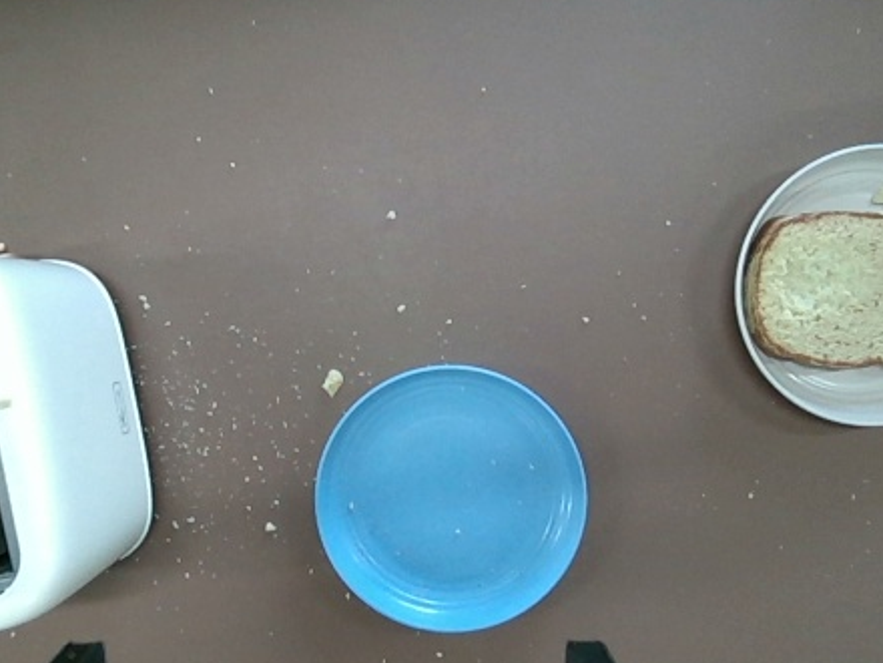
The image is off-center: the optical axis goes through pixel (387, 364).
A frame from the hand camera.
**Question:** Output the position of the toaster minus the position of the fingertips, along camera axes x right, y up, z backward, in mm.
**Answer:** (-204, 68, -269)

